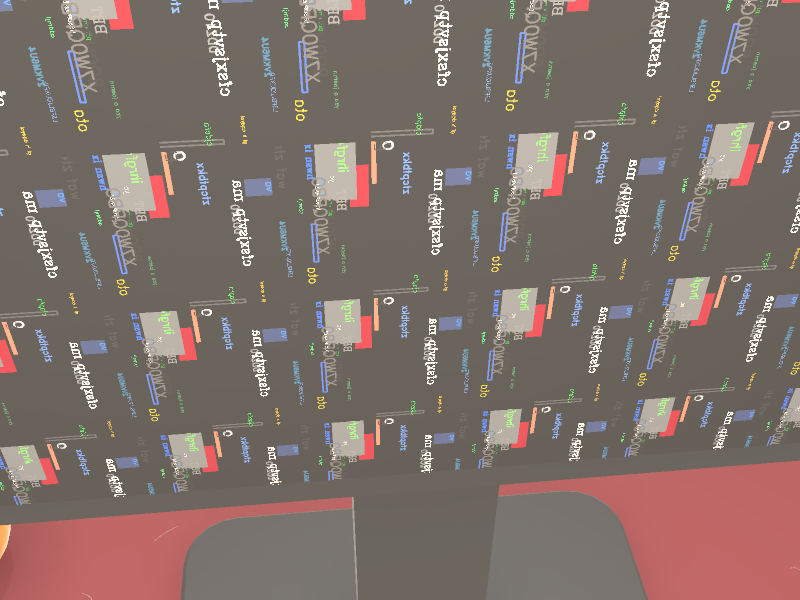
distance camera to point (x=127, y=279): 259 millimeters
point (x=339, y=494) distance to camera: 332 millimeters
camera depth of point (x=439, y=546): 376 millimeters
